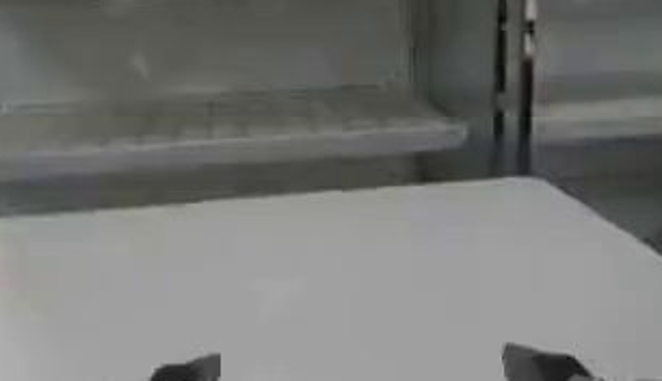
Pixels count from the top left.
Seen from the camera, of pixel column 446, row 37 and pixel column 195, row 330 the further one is pixel column 446, row 37.
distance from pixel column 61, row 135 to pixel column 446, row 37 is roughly 70cm
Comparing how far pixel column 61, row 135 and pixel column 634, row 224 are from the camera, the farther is pixel column 634, row 224.
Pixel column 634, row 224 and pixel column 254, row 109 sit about 93cm from each other.
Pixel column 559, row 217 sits 55cm from the camera.
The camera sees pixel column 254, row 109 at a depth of 135cm.
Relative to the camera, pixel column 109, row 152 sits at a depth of 112cm.
